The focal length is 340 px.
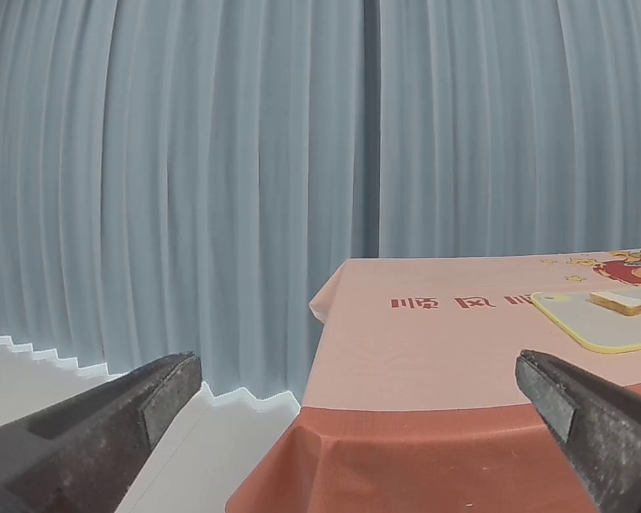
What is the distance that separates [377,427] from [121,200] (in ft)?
4.970

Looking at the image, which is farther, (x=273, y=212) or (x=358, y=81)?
(x=273, y=212)

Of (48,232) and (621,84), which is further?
(48,232)

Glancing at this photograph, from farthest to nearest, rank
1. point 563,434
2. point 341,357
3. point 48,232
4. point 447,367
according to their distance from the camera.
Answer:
point 48,232 > point 341,357 > point 447,367 > point 563,434

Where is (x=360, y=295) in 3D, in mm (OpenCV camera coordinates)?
(60, 60, 522)

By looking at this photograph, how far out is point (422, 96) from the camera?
3.741ft

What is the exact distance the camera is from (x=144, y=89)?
1274 millimetres

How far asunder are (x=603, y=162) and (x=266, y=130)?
1.396 metres

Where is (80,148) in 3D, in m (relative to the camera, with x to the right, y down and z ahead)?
(-1.133, -0.457, 1.355)

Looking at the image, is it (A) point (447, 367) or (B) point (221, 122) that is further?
(B) point (221, 122)

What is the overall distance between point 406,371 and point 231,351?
1309 millimetres

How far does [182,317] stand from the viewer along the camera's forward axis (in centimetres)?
146.4

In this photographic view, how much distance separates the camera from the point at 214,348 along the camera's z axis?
57.20 inches

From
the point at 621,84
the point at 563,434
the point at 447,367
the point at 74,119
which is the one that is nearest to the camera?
the point at 563,434

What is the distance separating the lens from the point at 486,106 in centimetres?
109.5

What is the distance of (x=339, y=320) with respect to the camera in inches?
16.73

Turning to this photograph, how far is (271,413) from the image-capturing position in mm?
1427

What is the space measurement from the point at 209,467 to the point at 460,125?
1.553 m

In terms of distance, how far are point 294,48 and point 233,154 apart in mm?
487

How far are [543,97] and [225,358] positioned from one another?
67.70 inches

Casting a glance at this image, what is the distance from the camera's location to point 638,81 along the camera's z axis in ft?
3.193

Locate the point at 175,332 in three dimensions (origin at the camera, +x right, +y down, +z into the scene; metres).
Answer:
(-0.636, 0.349, 1.464)

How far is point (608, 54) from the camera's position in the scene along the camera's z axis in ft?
3.183
